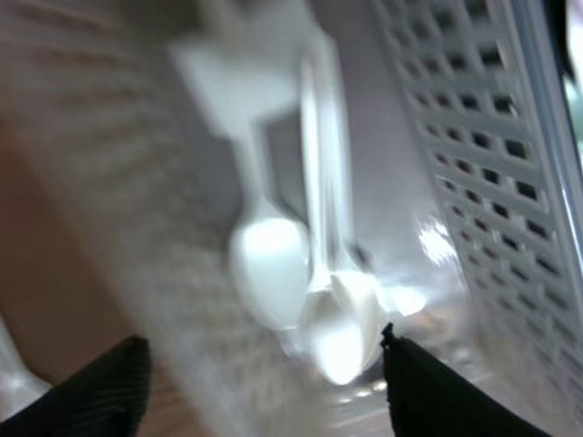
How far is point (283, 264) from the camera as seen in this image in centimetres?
21.4

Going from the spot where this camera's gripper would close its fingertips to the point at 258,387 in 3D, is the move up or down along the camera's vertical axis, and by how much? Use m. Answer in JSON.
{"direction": "down", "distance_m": 0.071}

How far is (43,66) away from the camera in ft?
0.592

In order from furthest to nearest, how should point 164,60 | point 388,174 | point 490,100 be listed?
point 388,174 → point 164,60 → point 490,100

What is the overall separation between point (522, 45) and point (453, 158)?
0.227 ft

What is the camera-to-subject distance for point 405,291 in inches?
8.82

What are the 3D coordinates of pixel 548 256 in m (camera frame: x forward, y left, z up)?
(0.135, -0.084, -0.013)

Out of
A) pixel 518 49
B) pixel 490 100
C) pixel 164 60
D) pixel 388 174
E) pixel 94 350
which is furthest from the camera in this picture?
pixel 94 350

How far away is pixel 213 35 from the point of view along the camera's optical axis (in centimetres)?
17.9

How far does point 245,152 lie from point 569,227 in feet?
0.436

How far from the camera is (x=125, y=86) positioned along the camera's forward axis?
0.608ft

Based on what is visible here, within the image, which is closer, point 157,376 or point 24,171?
point 24,171

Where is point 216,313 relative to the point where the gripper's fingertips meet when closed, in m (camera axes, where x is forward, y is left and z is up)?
(0.131, 0.035, -0.021)

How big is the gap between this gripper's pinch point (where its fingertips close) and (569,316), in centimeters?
11.1

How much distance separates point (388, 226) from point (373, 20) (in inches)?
3.91

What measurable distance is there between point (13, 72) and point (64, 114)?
30 millimetres

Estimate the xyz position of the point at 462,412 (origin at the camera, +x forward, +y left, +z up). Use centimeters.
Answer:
(6.3, -2.6, -3.0)

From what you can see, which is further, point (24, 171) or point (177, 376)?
point (177, 376)

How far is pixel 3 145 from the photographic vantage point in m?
0.191

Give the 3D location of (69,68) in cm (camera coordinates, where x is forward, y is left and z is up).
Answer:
(18.1, 10.7, 7.2)

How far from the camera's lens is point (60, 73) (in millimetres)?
182

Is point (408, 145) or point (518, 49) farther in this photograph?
point (408, 145)

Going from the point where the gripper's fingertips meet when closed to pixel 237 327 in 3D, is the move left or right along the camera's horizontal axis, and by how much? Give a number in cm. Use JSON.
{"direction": "left", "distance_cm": 2.4}

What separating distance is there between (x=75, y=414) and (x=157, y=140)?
155 mm

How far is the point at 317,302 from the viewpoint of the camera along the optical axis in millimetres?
222

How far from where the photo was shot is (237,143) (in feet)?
0.638

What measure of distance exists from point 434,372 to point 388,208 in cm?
13.9
